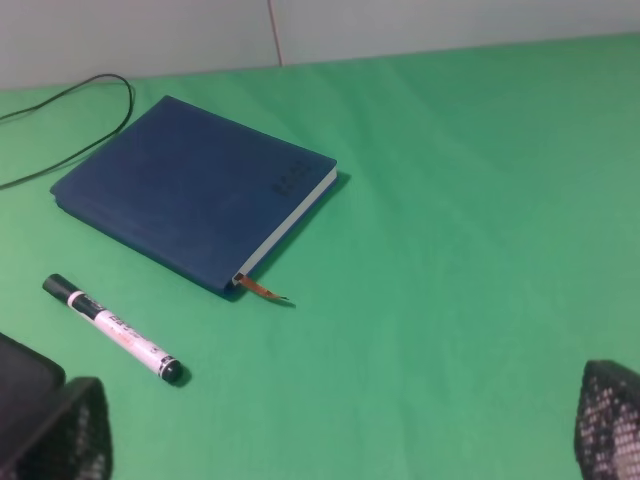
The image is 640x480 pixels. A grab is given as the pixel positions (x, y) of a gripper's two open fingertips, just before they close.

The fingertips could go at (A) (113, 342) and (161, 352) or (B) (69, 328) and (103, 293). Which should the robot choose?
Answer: B

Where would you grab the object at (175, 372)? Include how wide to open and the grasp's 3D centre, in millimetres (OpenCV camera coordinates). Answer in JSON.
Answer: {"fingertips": [[90, 345], [130, 310]], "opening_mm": 37, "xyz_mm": [-154, 63, 447]}

